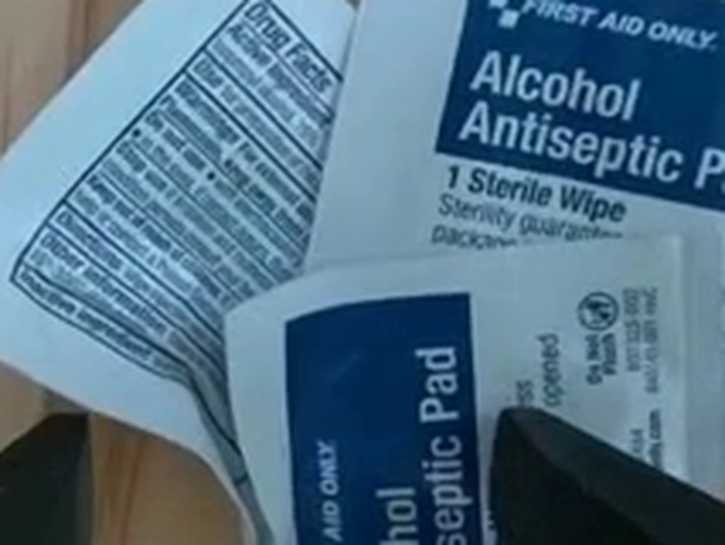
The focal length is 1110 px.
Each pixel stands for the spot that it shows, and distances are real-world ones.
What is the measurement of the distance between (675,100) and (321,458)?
0.154ft

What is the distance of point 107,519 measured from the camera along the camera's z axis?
11.4cm

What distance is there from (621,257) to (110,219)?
4.9 cm

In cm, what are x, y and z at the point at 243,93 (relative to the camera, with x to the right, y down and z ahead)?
(-1.2, -1.7, 10.7)

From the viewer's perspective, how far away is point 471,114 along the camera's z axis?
10.7 centimetres

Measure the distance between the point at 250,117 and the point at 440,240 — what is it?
22 mm

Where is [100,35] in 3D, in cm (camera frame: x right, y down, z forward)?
(-2.7, -2.4, 11.3)

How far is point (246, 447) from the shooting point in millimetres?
107

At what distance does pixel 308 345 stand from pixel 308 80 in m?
0.03

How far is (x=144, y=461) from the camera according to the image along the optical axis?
0.11 metres

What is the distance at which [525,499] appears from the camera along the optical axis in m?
0.10

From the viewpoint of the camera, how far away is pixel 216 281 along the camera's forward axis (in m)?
0.11

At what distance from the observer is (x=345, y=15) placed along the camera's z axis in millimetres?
108

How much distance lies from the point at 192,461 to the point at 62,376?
17mm

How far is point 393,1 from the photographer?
108 mm

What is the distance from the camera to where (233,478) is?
108 millimetres

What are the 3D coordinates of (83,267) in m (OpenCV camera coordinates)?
(-0.027, 0.000, 0.107)

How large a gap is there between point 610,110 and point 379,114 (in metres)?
0.02
